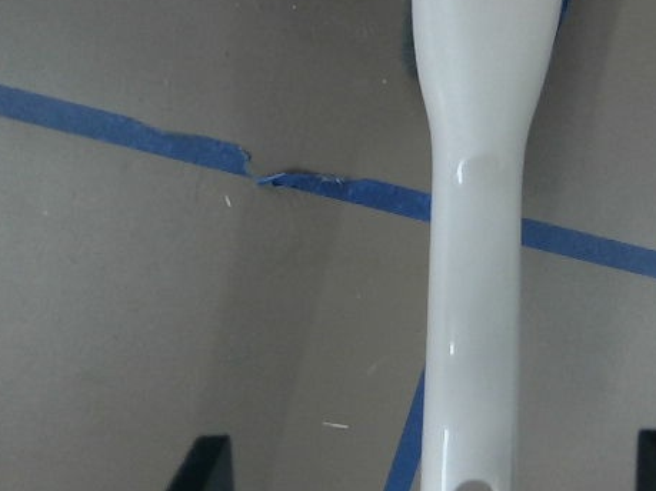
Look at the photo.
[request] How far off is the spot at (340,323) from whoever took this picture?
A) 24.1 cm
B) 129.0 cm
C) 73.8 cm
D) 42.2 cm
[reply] A
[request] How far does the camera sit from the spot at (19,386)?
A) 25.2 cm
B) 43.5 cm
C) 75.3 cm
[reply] A
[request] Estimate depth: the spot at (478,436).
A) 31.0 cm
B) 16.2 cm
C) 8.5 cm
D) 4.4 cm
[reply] B
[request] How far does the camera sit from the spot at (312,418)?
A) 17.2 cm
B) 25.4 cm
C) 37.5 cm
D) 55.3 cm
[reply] B
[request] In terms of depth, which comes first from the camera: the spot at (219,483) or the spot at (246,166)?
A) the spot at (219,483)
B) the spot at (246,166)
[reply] A
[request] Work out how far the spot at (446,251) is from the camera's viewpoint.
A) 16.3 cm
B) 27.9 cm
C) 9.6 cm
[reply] A
